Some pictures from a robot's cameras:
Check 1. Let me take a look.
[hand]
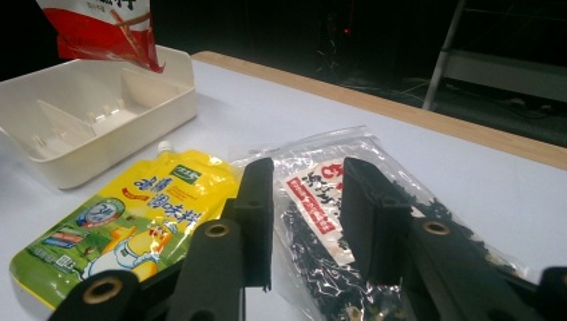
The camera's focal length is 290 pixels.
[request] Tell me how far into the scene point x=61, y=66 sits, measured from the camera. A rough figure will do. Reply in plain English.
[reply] The distance between the lens and point x=61, y=66 is 15 in.
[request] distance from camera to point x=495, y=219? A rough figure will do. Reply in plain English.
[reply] The photo places point x=495, y=219 at a depth of 11 in.
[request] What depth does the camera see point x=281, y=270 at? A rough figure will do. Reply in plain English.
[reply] Point x=281, y=270 appears at a camera distance of 10 in.
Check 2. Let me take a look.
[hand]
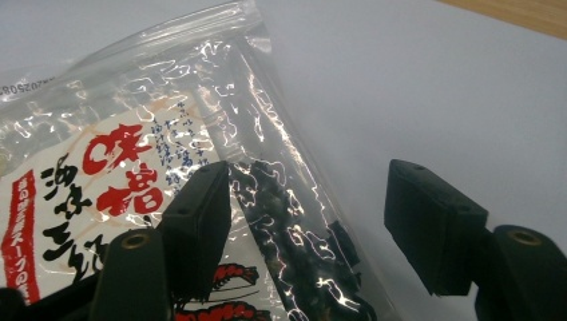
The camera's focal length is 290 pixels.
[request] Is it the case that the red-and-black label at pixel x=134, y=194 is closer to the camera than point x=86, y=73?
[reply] Yep.
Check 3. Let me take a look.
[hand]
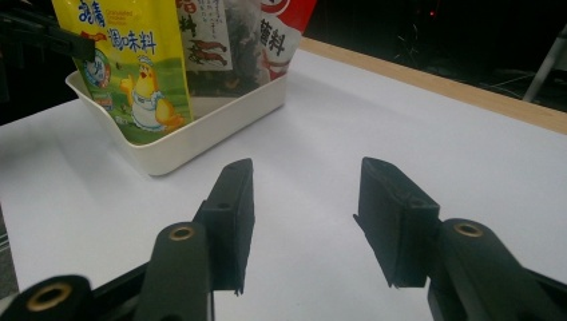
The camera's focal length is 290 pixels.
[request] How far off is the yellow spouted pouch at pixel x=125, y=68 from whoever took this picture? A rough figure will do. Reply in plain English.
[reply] Looking through the camera, the yellow spouted pouch at pixel x=125, y=68 is about 11 in away.
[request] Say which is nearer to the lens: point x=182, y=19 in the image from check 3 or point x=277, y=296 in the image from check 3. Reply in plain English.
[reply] Between point x=277, y=296 in the image from check 3 and point x=182, y=19 in the image from check 3, the nearer to the camera turns out to be point x=277, y=296 in the image from check 3.
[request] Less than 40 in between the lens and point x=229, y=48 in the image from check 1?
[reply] Nope.
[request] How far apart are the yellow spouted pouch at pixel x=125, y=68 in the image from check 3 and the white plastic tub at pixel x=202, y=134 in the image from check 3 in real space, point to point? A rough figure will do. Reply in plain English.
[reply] The direct distance between the yellow spouted pouch at pixel x=125, y=68 in the image from check 3 and the white plastic tub at pixel x=202, y=134 in the image from check 3 works out to 4 in.
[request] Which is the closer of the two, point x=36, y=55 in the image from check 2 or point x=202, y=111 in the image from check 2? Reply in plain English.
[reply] Between point x=36, y=55 in the image from check 2 and point x=202, y=111 in the image from check 2, the lens is nearest to point x=202, y=111 in the image from check 2.
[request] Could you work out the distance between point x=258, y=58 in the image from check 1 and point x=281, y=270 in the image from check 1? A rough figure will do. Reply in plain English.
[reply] Going straight from point x=258, y=58 in the image from check 1 to point x=281, y=270 in the image from check 1 covers 61 in.
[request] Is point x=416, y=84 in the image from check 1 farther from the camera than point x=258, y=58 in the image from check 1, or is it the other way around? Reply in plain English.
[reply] Between point x=416, y=84 in the image from check 1 and point x=258, y=58 in the image from check 1, the greater distance from the camera belongs to point x=416, y=84 in the image from check 1.
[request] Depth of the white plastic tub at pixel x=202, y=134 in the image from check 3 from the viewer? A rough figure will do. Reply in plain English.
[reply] The white plastic tub at pixel x=202, y=134 in the image from check 3 sits 13 in from the camera.
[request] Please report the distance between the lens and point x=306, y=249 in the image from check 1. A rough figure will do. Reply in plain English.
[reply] Point x=306, y=249 in the image from check 1 lies at roughly 10 in from the camera.
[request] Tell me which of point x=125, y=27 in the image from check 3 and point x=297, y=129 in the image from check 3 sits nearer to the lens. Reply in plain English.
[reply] Measured from the camera, the closer of point x=125, y=27 in the image from check 3 and point x=297, y=129 in the image from check 3 is point x=125, y=27 in the image from check 3.
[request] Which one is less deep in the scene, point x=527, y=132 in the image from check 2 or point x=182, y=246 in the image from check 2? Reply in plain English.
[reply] Of point x=527, y=132 in the image from check 2 and point x=182, y=246 in the image from check 2, nearest the camera position is point x=182, y=246 in the image from check 2.
